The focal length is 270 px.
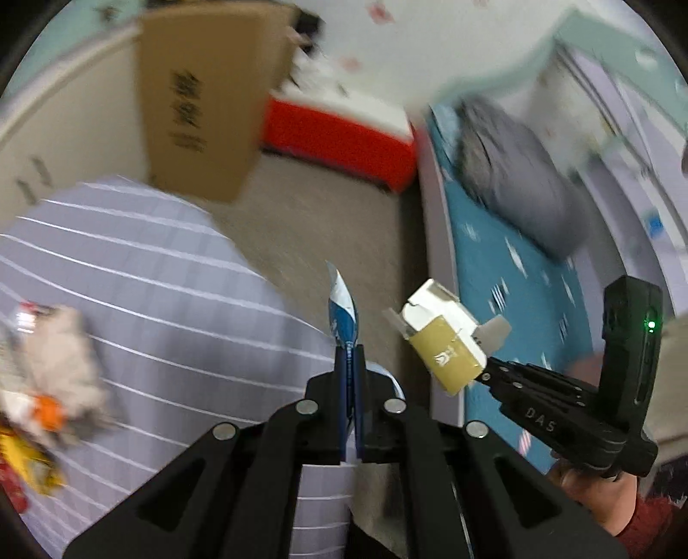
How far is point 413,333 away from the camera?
0.569 ft

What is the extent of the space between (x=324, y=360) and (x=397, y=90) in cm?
150.8

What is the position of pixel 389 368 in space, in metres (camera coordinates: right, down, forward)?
(0.174, 0.326, 1.034)

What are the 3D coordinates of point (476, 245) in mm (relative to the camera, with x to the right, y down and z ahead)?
(471, -157, 867)

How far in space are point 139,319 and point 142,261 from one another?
0.193 feet

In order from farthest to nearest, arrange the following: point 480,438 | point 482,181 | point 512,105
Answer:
point 512,105 → point 482,181 → point 480,438

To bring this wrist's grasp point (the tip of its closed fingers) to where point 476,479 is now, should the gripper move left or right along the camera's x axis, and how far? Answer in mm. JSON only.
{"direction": "right", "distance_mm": 35}

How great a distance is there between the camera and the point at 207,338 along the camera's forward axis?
203mm

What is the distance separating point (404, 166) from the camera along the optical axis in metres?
1.241

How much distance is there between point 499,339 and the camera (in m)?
0.161

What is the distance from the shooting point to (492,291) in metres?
0.802

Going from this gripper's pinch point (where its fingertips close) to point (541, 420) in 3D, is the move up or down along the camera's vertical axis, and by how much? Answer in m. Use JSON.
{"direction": "down", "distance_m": 0.032}

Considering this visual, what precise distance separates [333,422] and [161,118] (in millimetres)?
1091

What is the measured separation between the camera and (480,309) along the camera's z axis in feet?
2.445

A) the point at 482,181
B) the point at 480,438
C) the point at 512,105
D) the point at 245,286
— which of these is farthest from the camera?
the point at 512,105

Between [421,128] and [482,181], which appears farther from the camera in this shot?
[421,128]

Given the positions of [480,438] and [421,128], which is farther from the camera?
[421,128]

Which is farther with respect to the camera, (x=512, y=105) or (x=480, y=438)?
(x=512, y=105)

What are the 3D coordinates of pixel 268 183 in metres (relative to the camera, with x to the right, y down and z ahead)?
(-0.385, -0.514, 1.187)

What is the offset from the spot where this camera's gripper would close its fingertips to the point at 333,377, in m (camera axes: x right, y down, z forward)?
(-0.005, 0.001, -0.029)

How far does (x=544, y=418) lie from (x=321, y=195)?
1.319 metres

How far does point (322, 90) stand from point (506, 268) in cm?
117.1

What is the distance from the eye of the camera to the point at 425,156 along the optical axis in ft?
3.879

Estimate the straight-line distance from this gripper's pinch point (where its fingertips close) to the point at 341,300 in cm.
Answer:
2.9

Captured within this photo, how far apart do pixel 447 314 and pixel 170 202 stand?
0.295 metres

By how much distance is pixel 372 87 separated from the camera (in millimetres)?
1147

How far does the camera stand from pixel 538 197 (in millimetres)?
877
